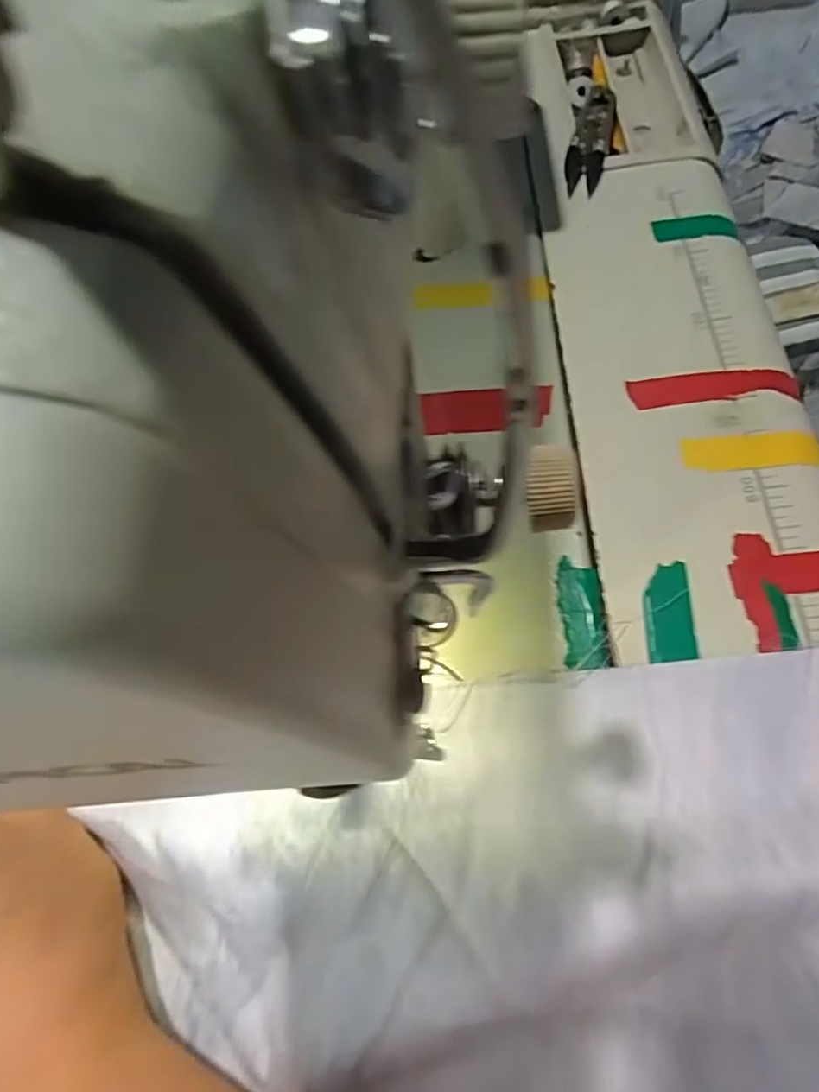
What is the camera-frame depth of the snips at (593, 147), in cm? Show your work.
Edges: (597, 84), (572, 194)
Physical size across the line of sight ~ 7.1 cm
Size in the image = sqrt((597 - 572)**2 + (194 - 84)**2) = 113 px
Focal length ~ 620 px
Depth = focal length * physical size / size in the image = 620 * 7.1 / 113 = 39.0 cm
